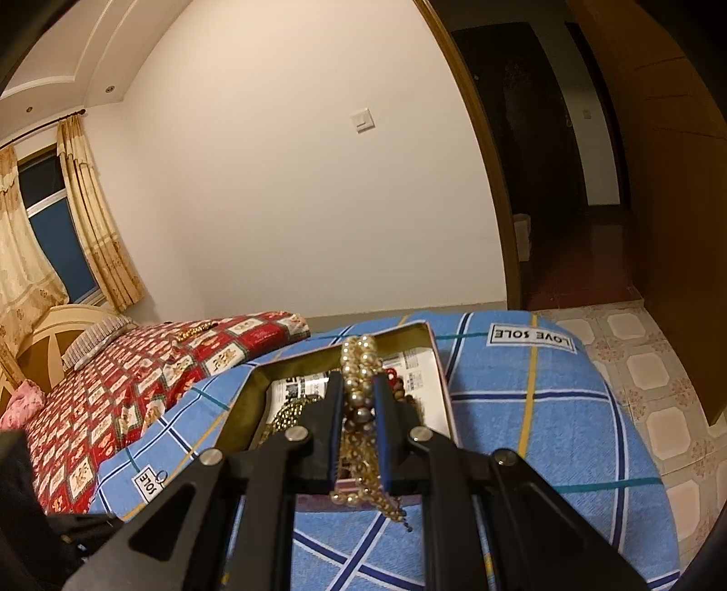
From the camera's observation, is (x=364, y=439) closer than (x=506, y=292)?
Yes

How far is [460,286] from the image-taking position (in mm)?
1247

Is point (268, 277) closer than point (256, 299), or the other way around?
point (268, 277)

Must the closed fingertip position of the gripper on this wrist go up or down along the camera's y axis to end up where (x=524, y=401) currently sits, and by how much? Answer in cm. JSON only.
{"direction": "down", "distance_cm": 3.3}

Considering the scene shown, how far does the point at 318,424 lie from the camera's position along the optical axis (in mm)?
84

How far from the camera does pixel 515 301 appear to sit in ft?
3.87

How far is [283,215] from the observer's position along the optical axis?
4.535 feet

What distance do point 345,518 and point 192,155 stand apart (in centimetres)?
195.3

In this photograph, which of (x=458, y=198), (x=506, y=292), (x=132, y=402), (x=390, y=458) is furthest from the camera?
(x=506, y=292)

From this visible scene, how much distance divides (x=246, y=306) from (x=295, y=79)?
148.8cm

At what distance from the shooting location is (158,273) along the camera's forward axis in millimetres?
1918

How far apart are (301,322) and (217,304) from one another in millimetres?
1672

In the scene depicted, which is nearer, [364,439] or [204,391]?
[364,439]

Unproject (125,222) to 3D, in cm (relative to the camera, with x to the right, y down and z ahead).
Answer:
(-189.3, -73.2, 162.7)

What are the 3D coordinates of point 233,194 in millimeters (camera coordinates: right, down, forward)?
(-714, -683, 1422)

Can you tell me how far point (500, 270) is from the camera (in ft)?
3.70

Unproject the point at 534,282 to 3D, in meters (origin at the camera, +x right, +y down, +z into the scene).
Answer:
(1.074, -0.170, 1.418)

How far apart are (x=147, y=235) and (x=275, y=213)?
1471 millimetres

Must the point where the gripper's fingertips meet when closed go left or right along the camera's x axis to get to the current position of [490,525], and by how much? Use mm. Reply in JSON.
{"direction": "right", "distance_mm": 34}

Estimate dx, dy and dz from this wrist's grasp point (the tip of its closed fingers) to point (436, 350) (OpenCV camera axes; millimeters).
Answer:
(66, -4, 90)

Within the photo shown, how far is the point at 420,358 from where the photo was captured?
0.881ft

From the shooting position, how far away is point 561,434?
5.47 inches

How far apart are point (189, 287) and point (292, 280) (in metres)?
1.11

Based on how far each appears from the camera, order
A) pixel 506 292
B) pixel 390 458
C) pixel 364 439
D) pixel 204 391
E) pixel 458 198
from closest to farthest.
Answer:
pixel 390 458 → pixel 364 439 → pixel 204 391 → pixel 458 198 → pixel 506 292

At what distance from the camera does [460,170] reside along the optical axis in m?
0.97

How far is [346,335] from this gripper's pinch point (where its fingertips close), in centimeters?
23.3

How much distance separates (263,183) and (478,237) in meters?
1.11
